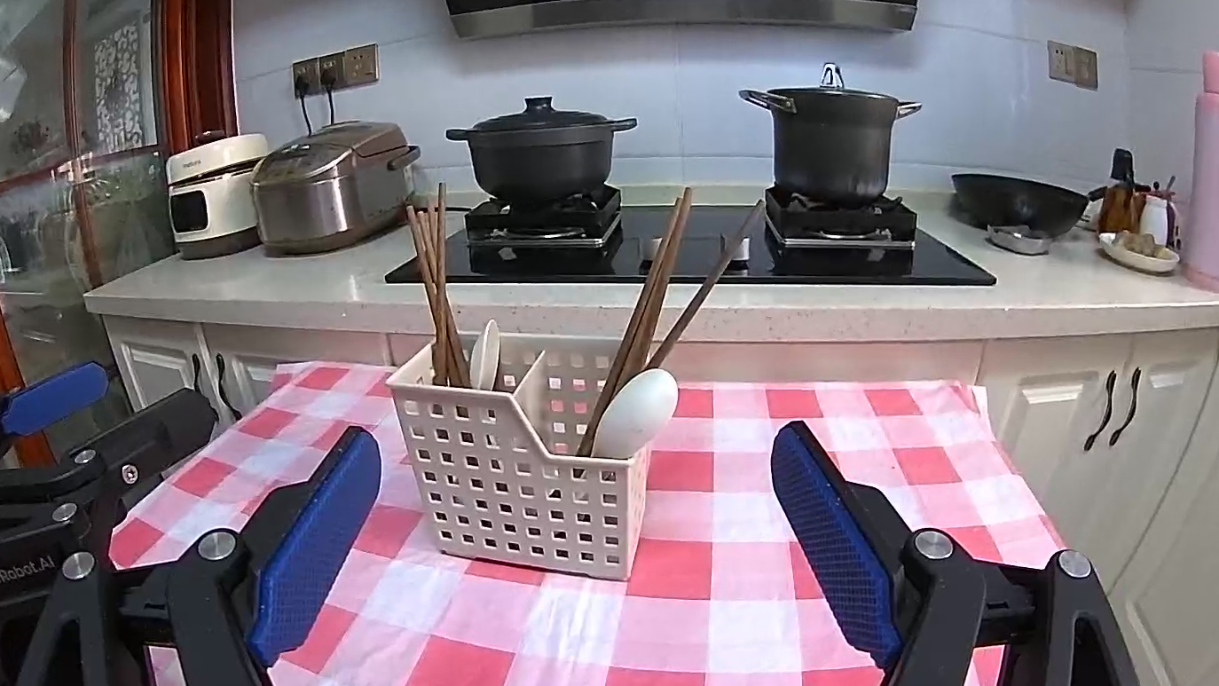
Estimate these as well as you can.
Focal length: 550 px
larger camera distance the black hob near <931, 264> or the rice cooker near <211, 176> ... the rice cooker
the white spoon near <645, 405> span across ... 3.0 centimeters
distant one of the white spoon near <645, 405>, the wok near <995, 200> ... the wok
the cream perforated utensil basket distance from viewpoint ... 31.6 centimeters
